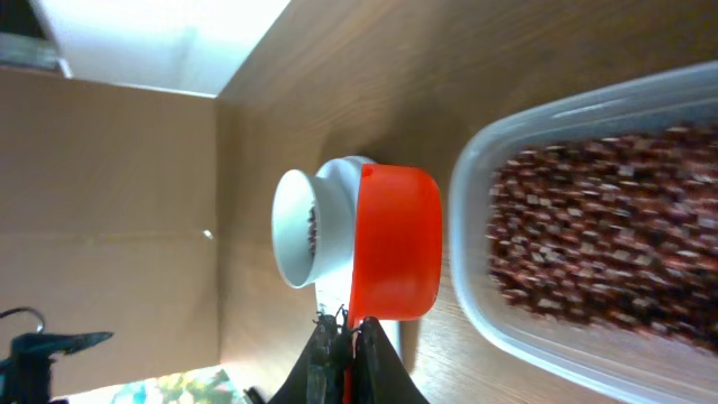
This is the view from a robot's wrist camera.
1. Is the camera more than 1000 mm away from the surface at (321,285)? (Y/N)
N
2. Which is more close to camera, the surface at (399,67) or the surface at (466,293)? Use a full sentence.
Weighing the surface at (399,67) against the surface at (466,293) for camera distance, the nearer is the surface at (466,293).
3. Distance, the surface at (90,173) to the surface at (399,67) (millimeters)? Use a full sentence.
The Euclidean distance from the surface at (90,173) to the surface at (399,67) measures 959 mm.
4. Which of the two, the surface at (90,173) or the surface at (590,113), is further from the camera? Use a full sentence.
Ranking the surface at (90,173) and the surface at (590,113) by depth, the farther comes out as the surface at (90,173).
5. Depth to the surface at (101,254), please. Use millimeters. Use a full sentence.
The z-distance from the camera to the surface at (101,254) is 968 mm.
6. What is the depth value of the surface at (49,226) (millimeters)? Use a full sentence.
The camera is separated from the surface at (49,226) by 917 mm.
